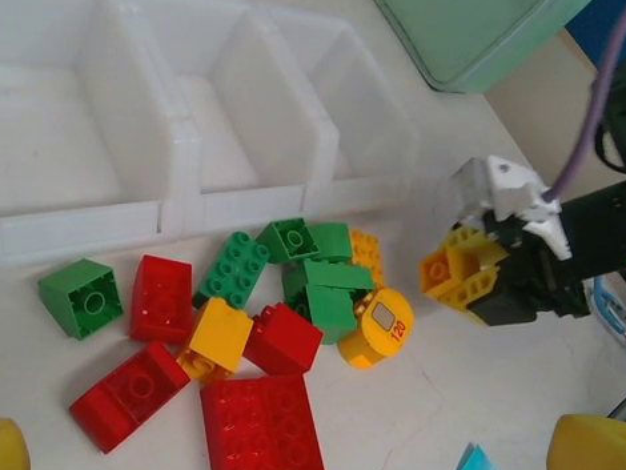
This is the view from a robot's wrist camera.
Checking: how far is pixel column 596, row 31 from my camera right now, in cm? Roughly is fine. It's roughly 76 centimeters from the lens.
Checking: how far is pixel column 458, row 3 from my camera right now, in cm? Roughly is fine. It's roughly 69 centimeters from the lens.
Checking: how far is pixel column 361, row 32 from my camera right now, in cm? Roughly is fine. It's roughly 69 centimeters from the lens.
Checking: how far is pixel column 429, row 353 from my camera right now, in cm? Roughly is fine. It's roughly 45 centimeters from the lens.
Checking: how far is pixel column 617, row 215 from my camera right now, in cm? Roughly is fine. It's roughly 36 centimeters from the lens.
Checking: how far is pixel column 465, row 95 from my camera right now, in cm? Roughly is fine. It's roughly 78 centimeters from the lens.
